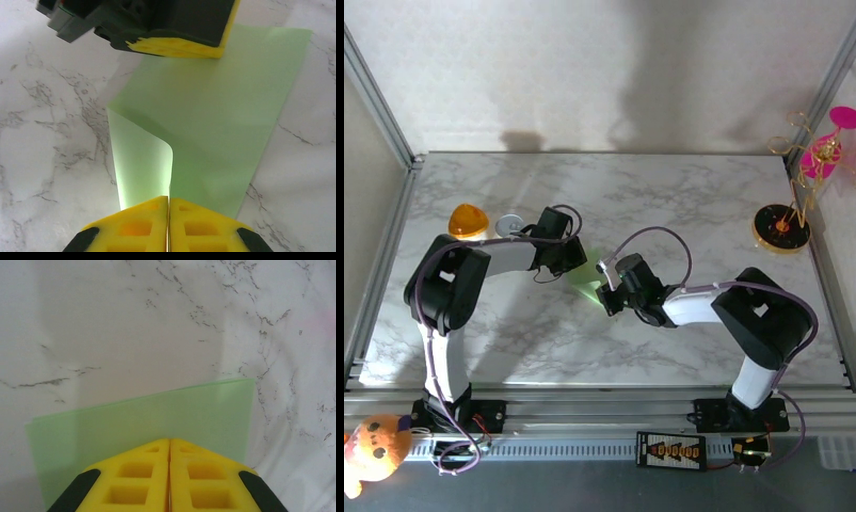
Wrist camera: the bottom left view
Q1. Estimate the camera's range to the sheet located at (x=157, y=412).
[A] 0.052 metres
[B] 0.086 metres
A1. B

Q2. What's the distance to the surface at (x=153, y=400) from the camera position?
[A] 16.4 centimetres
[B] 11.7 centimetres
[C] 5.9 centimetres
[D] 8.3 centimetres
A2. D

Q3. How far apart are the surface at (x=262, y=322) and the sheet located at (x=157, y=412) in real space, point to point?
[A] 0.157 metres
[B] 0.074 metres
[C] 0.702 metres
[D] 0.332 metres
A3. B

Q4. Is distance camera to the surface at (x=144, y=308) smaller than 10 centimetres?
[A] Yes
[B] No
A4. A

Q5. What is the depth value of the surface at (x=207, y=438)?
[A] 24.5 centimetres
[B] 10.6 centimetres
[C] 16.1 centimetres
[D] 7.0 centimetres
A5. B

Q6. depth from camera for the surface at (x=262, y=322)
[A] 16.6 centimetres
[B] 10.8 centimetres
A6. B

